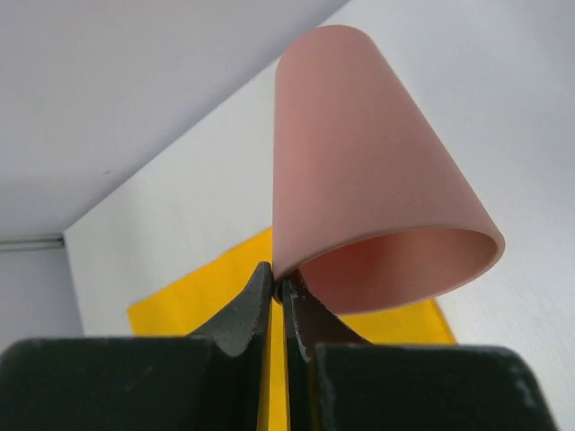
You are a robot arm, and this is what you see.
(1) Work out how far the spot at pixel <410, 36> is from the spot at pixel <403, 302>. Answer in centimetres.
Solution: 33.2 cm
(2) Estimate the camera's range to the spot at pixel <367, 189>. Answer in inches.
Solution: 4.5 in
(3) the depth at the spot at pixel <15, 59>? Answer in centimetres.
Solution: 37.0 cm
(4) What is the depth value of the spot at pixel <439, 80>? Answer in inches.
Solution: 14.4 in
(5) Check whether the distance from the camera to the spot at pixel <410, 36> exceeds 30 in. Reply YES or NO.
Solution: NO
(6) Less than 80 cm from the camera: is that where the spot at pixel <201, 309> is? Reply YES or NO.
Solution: YES
